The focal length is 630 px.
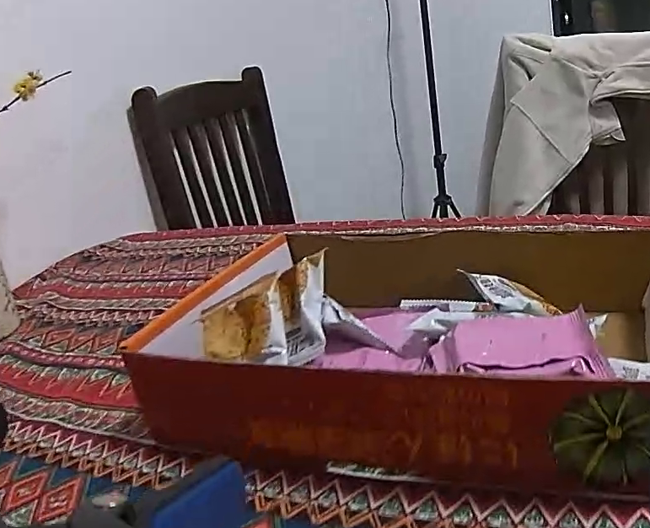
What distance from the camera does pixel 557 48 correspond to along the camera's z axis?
113.2 centimetres

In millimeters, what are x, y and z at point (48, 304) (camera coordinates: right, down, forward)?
(-342, 43, 717)

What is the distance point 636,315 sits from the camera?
0.441 meters

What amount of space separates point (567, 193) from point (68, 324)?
0.983m

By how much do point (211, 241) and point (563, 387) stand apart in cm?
65.9

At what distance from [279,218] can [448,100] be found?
80.0 centimetres

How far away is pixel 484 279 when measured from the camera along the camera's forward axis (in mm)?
451

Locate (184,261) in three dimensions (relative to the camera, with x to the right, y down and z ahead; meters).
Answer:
(-0.182, -0.006, 0.797)

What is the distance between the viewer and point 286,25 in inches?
56.97

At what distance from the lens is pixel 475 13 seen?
5.877ft

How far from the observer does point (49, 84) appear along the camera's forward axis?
872 millimetres

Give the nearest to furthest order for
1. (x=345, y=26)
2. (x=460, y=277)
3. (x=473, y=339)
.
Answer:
1. (x=473, y=339)
2. (x=460, y=277)
3. (x=345, y=26)

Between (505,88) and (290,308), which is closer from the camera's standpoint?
(290,308)

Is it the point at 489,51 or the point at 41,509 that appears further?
the point at 489,51

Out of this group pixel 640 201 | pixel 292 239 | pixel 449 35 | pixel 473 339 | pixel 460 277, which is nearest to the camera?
pixel 473 339

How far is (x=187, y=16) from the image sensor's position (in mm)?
1149

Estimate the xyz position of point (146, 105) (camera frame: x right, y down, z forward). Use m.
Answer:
(-0.311, -0.268, 1.021)

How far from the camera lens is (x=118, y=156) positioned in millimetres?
1013

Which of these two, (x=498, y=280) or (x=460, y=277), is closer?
(x=498, y=280)

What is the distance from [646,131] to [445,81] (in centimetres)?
85.8

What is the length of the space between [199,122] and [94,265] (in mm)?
410

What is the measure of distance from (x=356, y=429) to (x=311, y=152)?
130.3 centimetres

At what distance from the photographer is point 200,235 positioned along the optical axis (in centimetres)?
89.9
